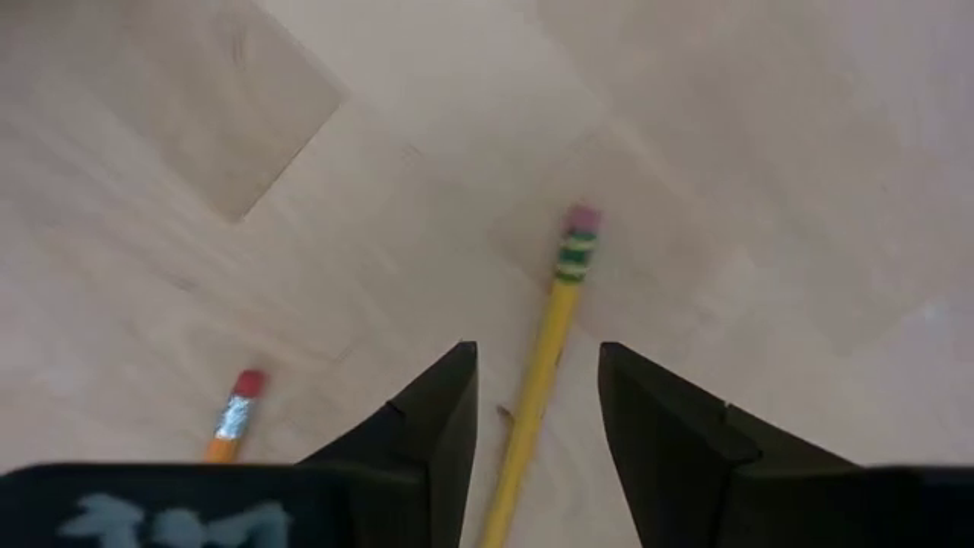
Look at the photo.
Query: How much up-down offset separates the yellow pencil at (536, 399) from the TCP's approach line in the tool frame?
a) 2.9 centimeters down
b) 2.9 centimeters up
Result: a)
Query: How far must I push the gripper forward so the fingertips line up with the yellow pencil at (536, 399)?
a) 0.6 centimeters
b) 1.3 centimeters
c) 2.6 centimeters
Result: c)
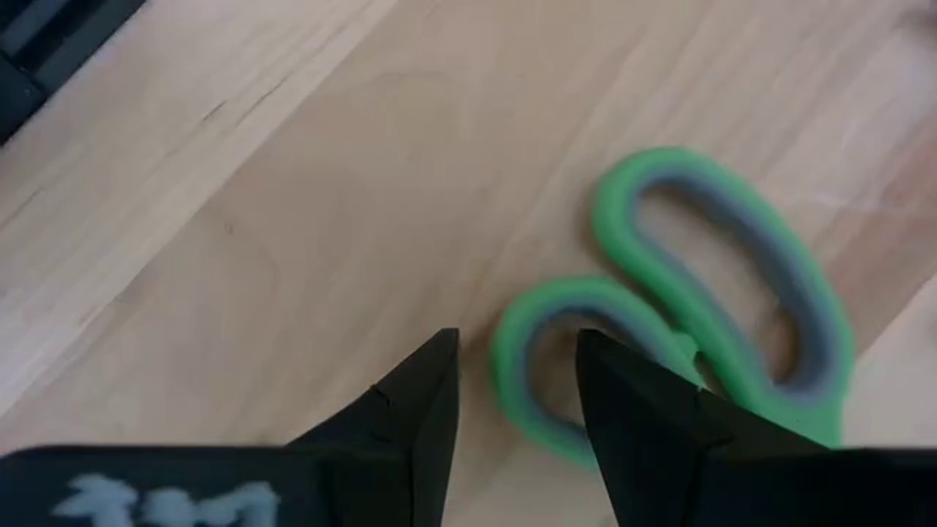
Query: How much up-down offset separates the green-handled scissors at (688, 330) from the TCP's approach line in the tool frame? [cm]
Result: 0.3 centimeters up
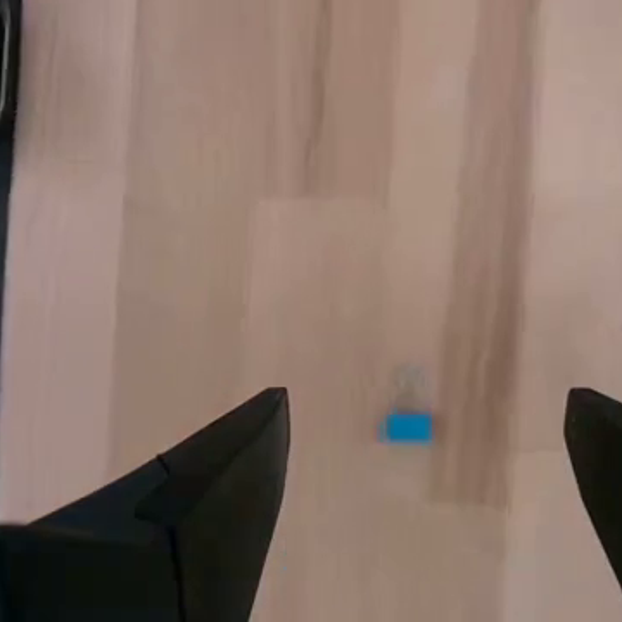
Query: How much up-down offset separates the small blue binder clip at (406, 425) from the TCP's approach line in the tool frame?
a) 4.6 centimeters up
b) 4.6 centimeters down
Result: b)
